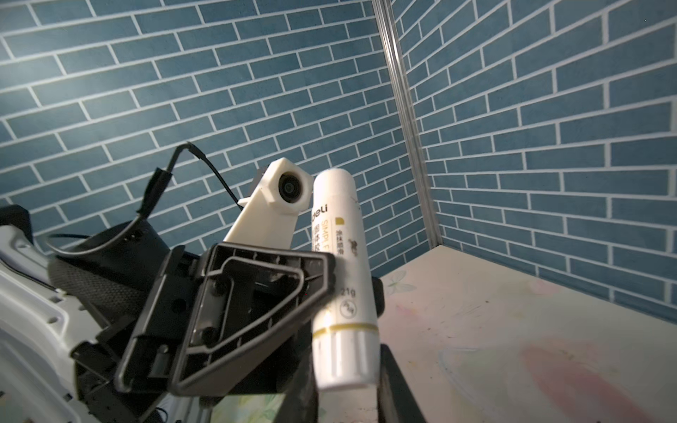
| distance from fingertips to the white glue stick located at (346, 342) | 18 mm. |
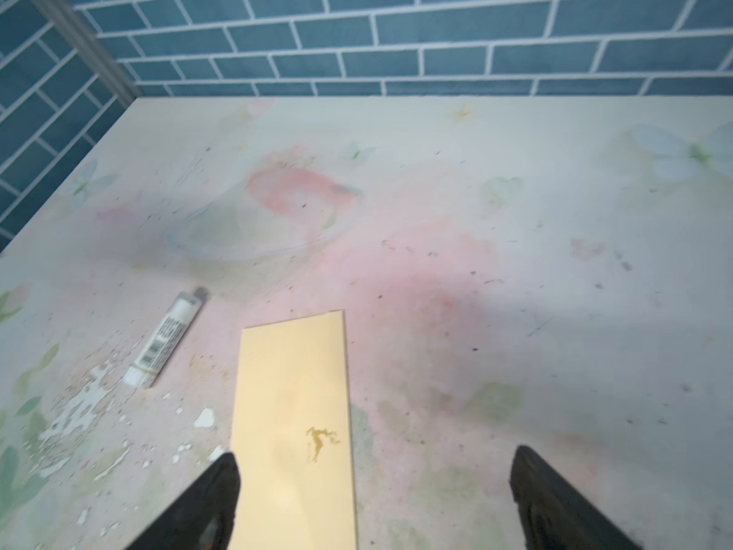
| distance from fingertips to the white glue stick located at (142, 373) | 326 mm. |
